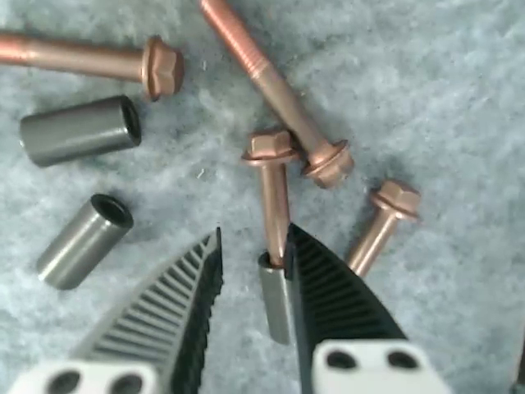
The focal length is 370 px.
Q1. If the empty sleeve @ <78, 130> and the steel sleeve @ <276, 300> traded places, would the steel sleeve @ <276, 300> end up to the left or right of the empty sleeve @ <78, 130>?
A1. left

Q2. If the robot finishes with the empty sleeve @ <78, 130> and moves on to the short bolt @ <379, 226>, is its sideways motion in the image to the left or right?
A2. right

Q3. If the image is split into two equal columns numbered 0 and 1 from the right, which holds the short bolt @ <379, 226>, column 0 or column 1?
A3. column 0

